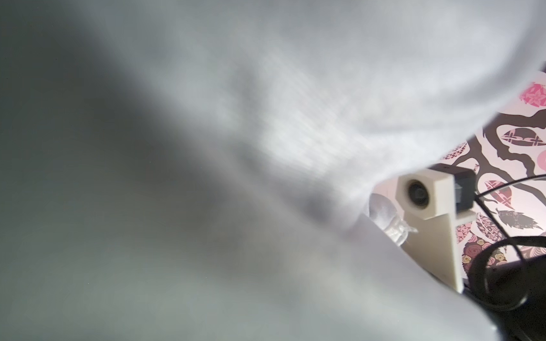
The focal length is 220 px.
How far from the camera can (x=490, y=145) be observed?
460 millimetres

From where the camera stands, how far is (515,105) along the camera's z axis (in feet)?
1.410

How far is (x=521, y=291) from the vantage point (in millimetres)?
163

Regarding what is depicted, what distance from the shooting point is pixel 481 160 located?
0.472 m

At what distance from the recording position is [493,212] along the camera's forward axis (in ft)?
1.579

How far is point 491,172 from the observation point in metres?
0.468

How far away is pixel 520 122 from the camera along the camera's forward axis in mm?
432

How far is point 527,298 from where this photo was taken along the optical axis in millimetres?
160

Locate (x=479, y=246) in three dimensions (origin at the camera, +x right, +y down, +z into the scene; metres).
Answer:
(0.497, 0.170, 0.508)

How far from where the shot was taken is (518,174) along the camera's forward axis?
44.9cm
